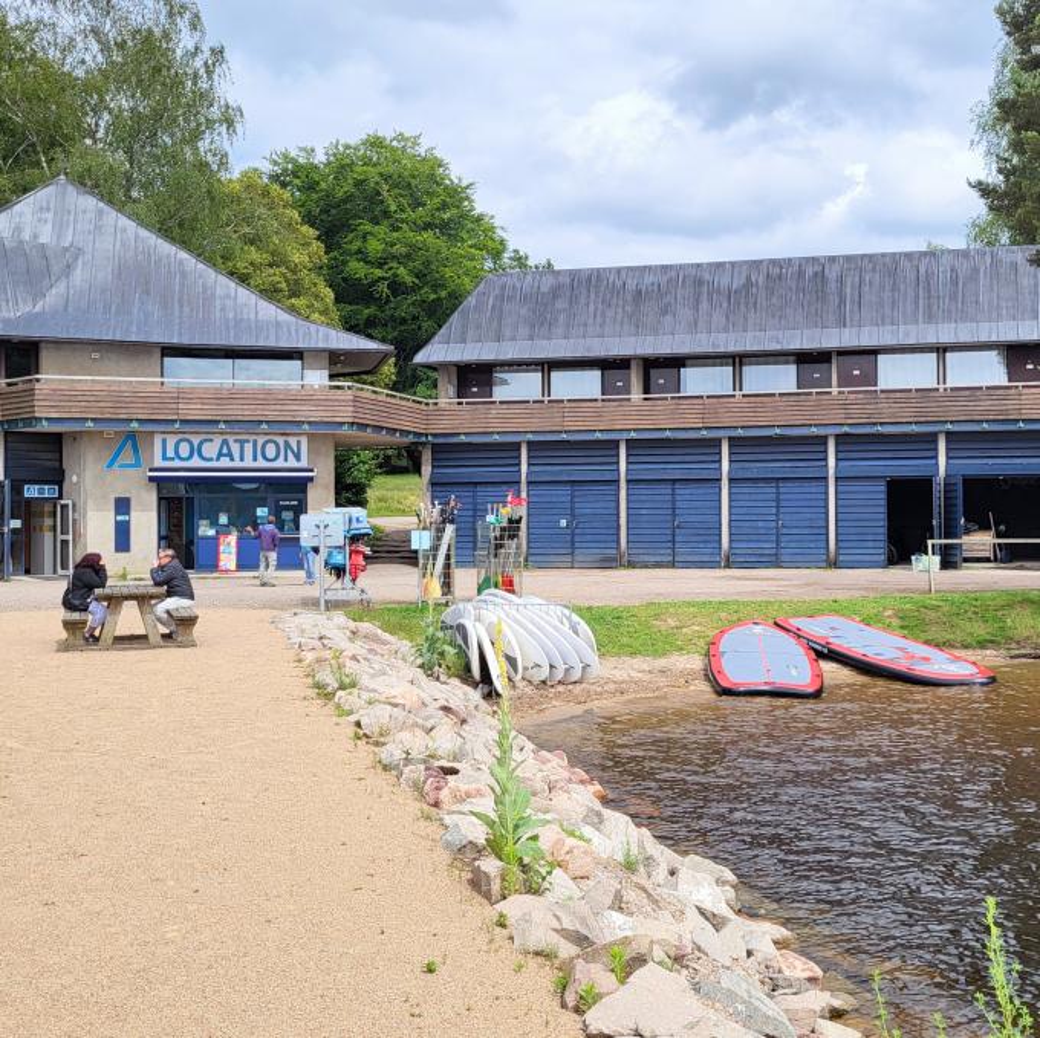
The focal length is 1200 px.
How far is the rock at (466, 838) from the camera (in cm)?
763.3
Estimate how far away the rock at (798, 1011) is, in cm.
665.2
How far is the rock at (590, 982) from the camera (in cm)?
553.1
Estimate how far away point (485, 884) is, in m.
6.809
